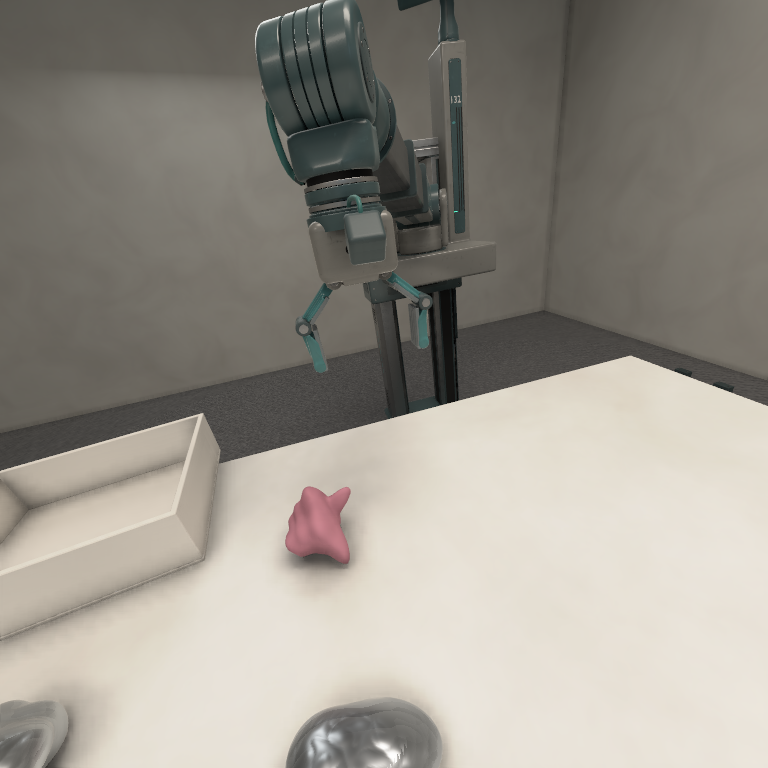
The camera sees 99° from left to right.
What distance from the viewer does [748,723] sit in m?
0.236

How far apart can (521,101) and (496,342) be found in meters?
1.858

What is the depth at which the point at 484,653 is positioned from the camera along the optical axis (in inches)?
11.60

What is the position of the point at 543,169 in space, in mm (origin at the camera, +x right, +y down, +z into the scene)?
(1362, -1832, 2754)

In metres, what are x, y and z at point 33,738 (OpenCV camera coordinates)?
(-0.275, 0.278, 0.252)

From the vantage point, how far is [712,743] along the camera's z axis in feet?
0.755

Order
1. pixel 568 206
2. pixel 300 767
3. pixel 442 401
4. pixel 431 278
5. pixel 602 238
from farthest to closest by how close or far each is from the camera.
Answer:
pixel 568 206
pixel 602 238
pixel 442 401
pixel 431 278
pixel 300 767

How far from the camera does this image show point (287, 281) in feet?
8.636

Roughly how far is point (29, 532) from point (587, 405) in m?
0.965

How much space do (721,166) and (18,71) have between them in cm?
394.1

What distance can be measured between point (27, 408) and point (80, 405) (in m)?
0.351

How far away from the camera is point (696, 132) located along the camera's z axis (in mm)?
1800

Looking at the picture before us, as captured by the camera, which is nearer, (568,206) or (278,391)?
(278,391)

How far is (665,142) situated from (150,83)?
3162 millimetres

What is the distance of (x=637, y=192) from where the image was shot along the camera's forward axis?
2.177 metres

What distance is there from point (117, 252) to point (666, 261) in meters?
3.740

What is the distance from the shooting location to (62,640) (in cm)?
35.9

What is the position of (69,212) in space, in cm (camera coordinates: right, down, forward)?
(-208.3, -113.6, 213.5)

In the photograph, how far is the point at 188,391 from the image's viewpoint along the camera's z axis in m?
2.790

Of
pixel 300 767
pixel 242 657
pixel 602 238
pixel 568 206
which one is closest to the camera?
pixel 300 767

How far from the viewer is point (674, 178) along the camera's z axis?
1953 millimetres

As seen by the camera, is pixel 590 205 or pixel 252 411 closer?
pixel 252 411

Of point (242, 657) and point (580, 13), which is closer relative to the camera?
point (242, 657)
